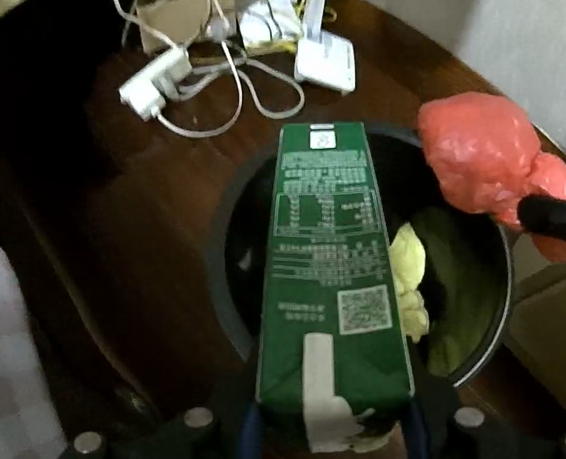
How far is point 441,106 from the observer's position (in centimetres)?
15.9

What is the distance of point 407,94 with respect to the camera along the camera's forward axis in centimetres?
67.1

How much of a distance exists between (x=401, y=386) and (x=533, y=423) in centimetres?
53.8

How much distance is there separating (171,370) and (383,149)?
368 millimetres

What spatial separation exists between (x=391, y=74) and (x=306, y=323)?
2.345 feet

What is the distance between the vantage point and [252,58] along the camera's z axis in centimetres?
67.8

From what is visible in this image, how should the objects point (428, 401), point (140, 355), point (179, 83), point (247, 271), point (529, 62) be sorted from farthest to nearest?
point (179, 83)
point (529, 62)
point (140, 355)
point (247, 271)
point (428, 401)

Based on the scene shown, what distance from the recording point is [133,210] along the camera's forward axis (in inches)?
21.36

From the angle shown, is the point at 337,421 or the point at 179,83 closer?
the point at 337,421

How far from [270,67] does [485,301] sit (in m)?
0.575

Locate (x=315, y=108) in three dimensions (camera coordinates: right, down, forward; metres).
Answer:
(0.053, -0.214, 0.640)

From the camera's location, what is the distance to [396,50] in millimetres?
697

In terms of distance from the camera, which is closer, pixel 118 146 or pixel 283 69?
pixel 118 146

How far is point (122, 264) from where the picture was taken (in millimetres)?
504

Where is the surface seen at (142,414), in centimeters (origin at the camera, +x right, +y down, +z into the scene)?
(-15.6, 19.3, 34.9)

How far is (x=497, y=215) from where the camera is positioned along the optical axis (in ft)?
0.531

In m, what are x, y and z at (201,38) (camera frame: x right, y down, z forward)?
(-0.174, -0.386, 0.686)

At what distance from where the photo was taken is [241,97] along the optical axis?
638 mm

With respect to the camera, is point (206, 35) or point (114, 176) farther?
point (206, 35)

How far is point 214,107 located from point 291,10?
1.013 feet

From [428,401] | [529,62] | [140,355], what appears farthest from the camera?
[529,62]

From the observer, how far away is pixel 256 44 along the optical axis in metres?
0.667

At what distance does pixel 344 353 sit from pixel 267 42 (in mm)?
703
